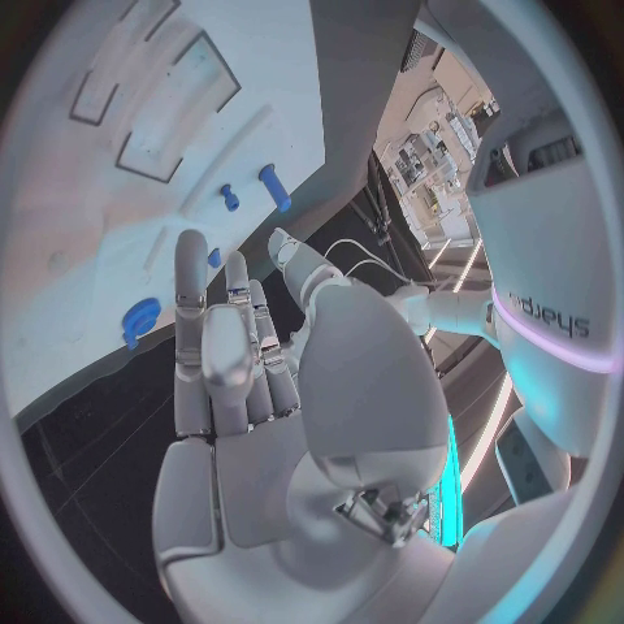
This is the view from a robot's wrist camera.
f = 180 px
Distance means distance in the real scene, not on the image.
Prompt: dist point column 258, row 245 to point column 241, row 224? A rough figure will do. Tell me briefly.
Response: Close to 0.14 m.

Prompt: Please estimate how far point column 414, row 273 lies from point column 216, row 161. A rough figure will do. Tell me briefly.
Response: That's roughly 1.60 m.

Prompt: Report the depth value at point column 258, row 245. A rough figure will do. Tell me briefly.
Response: That's 0.37 m.

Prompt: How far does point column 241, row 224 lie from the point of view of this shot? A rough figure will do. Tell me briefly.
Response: I'd estimate 0.23 m.

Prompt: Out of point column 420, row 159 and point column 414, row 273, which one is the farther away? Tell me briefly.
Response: point column 420, row 159

